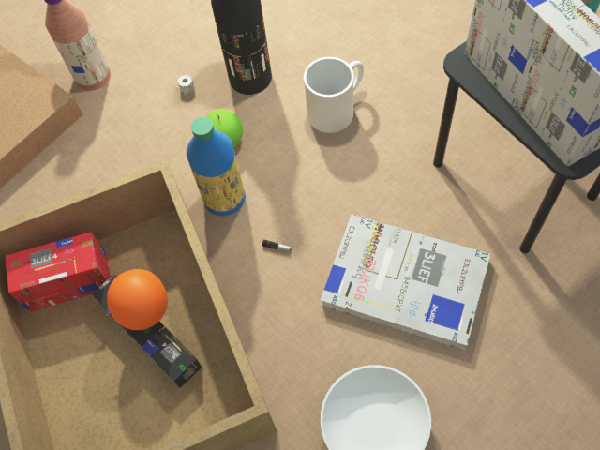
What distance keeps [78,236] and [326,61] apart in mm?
472

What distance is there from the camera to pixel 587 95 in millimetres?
760

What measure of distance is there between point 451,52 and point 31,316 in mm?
716

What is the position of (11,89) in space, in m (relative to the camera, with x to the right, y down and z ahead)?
(-0.484, -0.228, 1.214)

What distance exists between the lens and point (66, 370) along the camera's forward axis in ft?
3.389

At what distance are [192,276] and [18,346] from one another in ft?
0.855

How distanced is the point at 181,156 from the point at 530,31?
61.4 cm

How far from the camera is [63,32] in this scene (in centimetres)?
114.2

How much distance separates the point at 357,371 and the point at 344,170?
1.134ft

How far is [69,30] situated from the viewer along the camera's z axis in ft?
3.749

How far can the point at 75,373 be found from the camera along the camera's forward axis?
40.55 inches

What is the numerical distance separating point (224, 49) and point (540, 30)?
548 millimetres

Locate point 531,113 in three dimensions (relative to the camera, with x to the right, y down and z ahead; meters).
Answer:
(0.286, -0.138, 0.875)

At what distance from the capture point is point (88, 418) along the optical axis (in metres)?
0.999

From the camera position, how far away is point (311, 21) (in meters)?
1.314

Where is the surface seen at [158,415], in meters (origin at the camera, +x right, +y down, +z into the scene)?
(-0.195, 0.264, 0.994)

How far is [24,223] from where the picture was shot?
1.019 meters

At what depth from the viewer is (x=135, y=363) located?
3.384 feet
